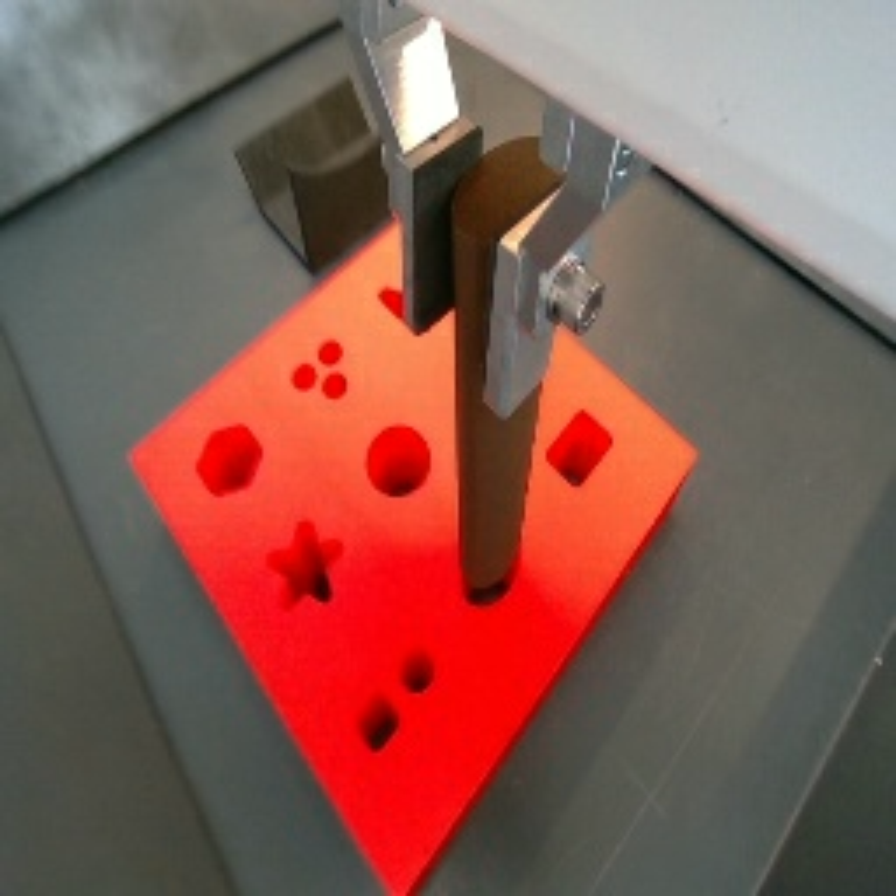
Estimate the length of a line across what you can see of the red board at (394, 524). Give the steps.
Real size ≈ 22.8 cm
Edges: (234, 364), (551, 681)
Apparent size = sqrt((551 - 234)^2 + (681 - 364)^2) = 448 px
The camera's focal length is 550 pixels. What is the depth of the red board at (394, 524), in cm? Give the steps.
Distance = focal length * real size / apparent size = 550 * 22.8 / 448 = 28.0 cm
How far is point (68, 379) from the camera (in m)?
0.400
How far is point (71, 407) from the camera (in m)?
0.389
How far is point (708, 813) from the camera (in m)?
0.274
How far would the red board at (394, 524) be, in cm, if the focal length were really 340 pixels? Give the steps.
Distance = focal length * real size / apparent size = 340 * 22.8 / 448 = 17.3 cm
